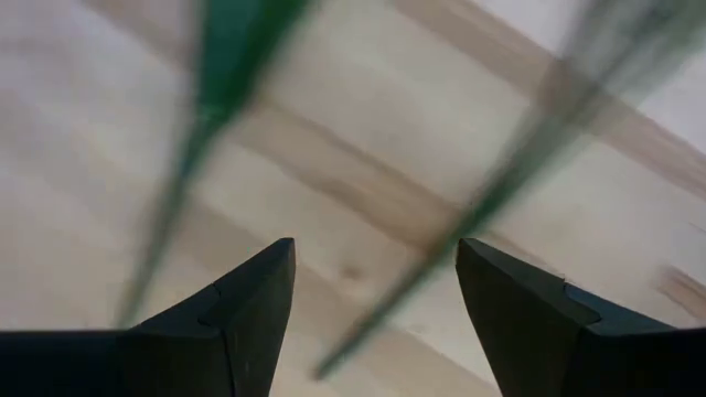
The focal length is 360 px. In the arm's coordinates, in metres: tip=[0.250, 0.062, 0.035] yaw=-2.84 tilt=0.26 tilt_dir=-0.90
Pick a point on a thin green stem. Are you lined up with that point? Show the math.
Thin green stem: pixel (400, 291)
Going straight down, the gripper lands at: (385, 223)
Error right in the picture ≈ 0.008 m
Error up in the picture ≈ -0.031 m
Picture right, in the arm's axes = (cos(yaw), sin(yaw)) = (cos(-2.84), sin(-2.84)) = (-0.955, -0.297)
Picture up, in the arm's axes = (-sin(yaw), cos(yaw)) = (0.297, -0.955)
Move = error right × picture right + error up × picture up = 0.008 × (-0.955, -0.297) + (-0.031) × (0.297, -0.955) = (-0.017, 0.027) m
Target = tip + move = (0.250, 0.062) + (-0.017, 0.027) = (0.233, 0.089) m
Length of the move = √((-0.017)² + 0.027²) = 0.032 m
Lined up (within 0.02 m)? 0.032 ≥ 0.02, so no
